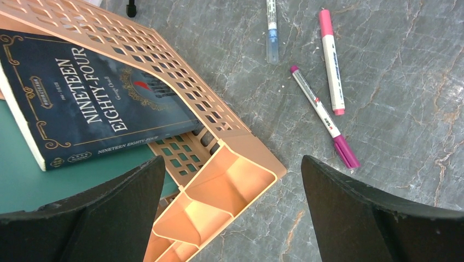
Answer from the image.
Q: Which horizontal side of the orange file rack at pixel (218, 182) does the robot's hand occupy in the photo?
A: Right
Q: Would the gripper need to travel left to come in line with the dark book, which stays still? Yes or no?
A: Yes
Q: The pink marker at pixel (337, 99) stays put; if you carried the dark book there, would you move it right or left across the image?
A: Right
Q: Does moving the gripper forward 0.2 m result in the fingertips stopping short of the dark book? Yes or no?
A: No
